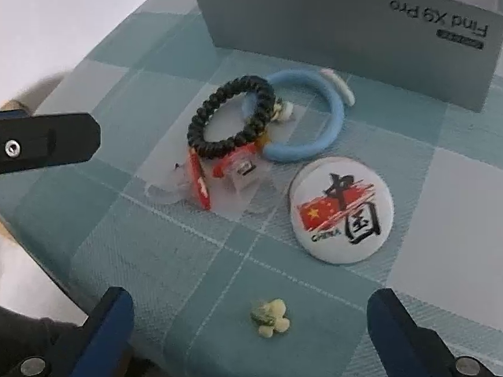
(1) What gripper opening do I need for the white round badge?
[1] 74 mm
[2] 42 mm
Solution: [2]
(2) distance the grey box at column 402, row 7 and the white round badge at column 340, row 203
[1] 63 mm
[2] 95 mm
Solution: [2]
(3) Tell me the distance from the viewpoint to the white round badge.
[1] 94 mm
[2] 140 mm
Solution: [2]
